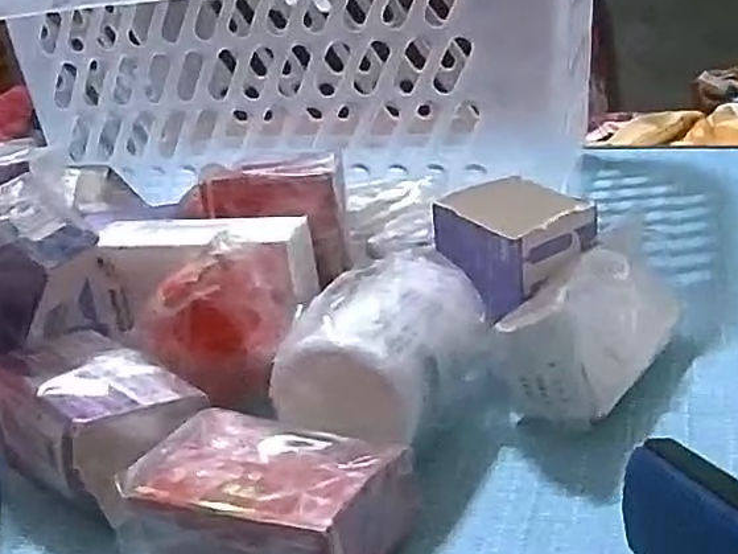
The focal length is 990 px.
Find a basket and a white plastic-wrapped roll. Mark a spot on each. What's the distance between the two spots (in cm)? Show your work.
Basket: pixel (427, 41), depth ~ 36.8 cm
White plastic-wrapped roll: pixel (390, 352), depth ~ 24.5 cm
Gap across the image ~ 10.2 cm
Depth gap = 36.8 - 24.5 = 12.3 cm
Straight-line distance = sqrt(gap across the image**2 + depth gap**2) = sqrt(10.2**2 + 12.3**2) = 16.0 cm
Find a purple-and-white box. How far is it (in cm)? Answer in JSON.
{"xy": [514, 232], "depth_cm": 29.0}
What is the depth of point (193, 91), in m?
0.41
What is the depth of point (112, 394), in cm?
25.7
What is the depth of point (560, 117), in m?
0.39
